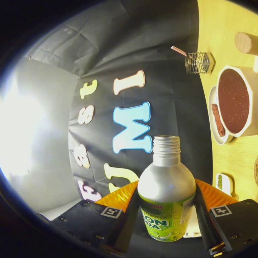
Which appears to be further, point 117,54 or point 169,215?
point 117,54

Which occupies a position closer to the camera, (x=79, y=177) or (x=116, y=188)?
(x=116, y=188)

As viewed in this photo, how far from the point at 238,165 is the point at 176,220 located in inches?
8.53

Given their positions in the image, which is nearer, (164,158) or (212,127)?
(164,158)

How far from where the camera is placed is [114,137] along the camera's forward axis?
30.41 inches

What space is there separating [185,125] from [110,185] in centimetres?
68.2

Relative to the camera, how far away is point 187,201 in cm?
8.1

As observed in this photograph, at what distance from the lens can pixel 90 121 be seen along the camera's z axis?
0.946 meters

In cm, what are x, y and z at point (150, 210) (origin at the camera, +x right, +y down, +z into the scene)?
(1.3, 9.7, 9.3)

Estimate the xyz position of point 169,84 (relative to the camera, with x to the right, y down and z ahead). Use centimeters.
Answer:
(22.6, -31.1, 62.7)

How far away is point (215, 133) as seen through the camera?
0.277m

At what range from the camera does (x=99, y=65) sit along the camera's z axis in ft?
3.323

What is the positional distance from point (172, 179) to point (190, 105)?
1.871 feet

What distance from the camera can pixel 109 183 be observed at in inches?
30.27

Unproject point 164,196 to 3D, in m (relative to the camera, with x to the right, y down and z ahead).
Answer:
(0.026, 0.068, 0.084)

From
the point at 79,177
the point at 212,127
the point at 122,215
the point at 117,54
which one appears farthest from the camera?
the point at 79,177

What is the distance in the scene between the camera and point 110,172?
29.98 inches

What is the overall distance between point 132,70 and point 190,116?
609 millimetres

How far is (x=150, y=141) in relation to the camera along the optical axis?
632 mm

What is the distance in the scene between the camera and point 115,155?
0.751 meters

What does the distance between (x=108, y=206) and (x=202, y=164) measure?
1.847 feet

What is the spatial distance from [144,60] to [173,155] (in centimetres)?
92.8

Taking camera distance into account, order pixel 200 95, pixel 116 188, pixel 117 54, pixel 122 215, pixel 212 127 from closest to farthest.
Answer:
pixel 122 215 < pixel 212 127 < pixel 200 95 < pixel 116 188 < pixel 117 54
